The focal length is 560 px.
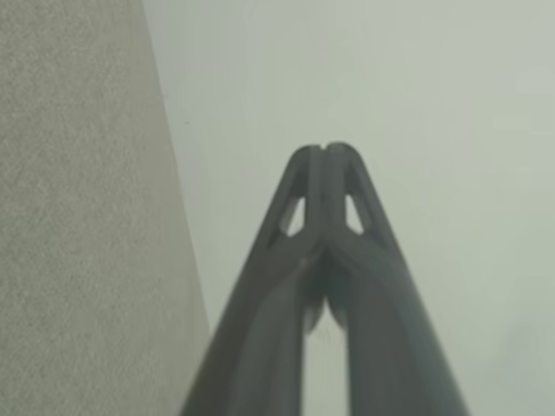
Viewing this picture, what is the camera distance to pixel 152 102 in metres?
0.373

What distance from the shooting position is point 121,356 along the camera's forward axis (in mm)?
347

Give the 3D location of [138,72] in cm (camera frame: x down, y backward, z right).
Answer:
(-8.4, -34.7, -8.5)

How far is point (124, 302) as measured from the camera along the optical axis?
34.8 centimetres

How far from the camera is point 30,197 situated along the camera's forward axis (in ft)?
0.807

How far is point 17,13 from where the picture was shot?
224mm

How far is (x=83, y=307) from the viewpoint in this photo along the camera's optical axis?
298 mm

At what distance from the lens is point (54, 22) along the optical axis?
0.250 meters

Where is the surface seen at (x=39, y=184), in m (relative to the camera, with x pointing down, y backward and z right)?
(-0.011, -0.251, -0.101)

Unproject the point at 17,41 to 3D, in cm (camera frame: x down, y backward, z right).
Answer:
(-6.6, -22.6, -10.3)

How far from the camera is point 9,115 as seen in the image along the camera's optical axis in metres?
0.227

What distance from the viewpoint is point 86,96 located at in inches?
11.23
